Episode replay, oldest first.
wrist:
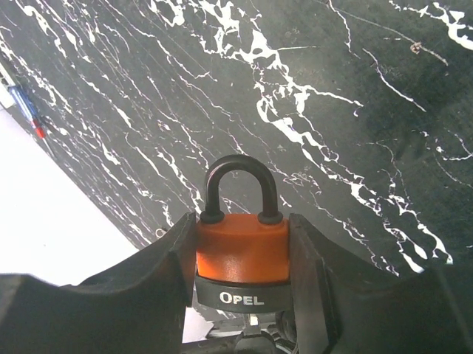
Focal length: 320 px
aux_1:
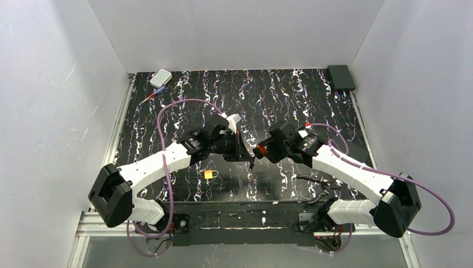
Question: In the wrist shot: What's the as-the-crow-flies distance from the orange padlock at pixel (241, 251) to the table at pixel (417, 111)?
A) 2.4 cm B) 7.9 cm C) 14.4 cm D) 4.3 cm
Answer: C

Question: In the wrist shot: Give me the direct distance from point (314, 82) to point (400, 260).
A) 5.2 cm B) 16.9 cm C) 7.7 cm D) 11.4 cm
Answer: B

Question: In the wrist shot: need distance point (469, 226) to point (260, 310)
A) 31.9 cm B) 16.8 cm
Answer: B

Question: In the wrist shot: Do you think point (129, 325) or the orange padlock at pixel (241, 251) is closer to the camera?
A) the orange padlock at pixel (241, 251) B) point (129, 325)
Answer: B

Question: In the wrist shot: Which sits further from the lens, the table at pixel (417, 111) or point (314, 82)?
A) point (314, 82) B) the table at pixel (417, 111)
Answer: A

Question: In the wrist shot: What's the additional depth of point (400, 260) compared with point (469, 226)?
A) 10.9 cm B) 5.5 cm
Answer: B

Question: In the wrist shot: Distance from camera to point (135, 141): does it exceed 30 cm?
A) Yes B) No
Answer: A

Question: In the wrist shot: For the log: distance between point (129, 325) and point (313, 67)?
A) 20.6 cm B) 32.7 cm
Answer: A

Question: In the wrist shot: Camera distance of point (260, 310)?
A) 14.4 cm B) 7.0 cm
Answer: A

